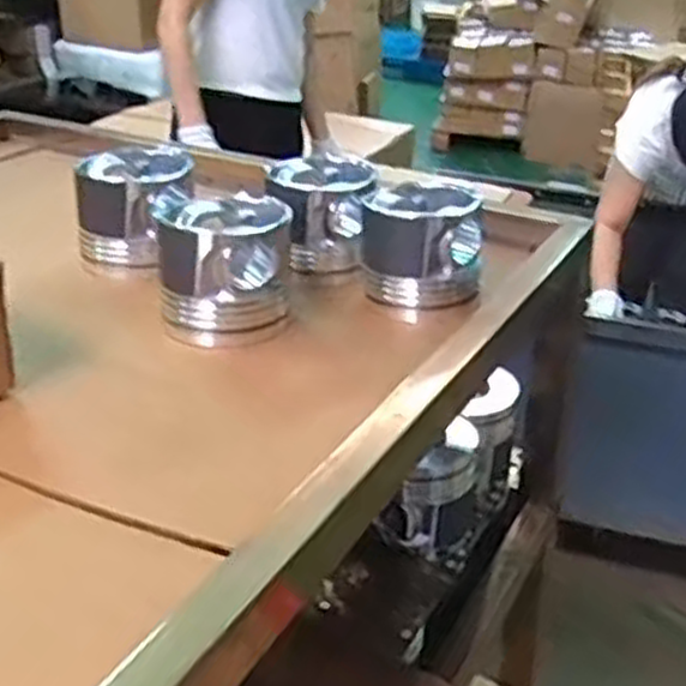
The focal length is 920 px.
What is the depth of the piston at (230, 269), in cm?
68.6
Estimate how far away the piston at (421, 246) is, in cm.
73.6
